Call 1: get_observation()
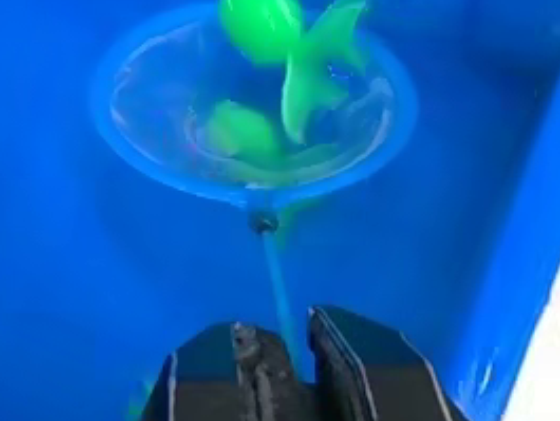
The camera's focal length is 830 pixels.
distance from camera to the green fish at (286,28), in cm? 18.5 centimetres
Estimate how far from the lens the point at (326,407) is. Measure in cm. 7.4 centimetres
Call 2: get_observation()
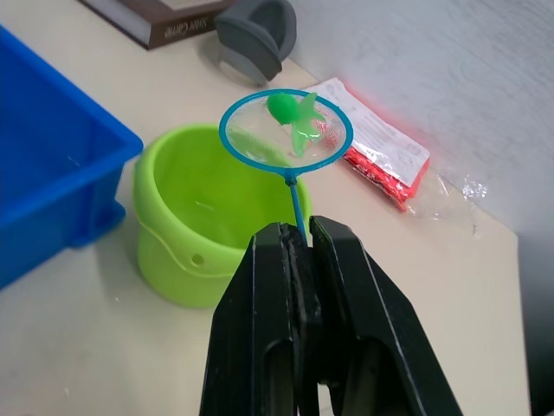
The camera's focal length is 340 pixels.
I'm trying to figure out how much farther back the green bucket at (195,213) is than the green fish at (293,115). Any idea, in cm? 7.2 centimetres
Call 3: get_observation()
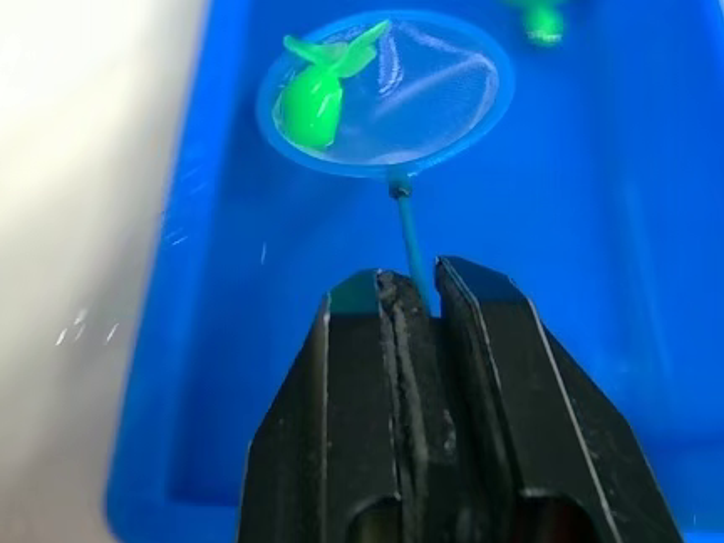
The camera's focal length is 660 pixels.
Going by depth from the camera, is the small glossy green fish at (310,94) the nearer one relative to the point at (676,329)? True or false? true
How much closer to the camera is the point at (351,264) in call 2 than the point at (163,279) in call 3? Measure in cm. 8.0 centimetres
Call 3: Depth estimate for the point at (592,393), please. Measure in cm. 6.5 centimetres
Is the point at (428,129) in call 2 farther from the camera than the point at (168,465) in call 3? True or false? true
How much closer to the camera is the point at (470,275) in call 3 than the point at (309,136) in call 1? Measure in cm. 11.0 centimetres
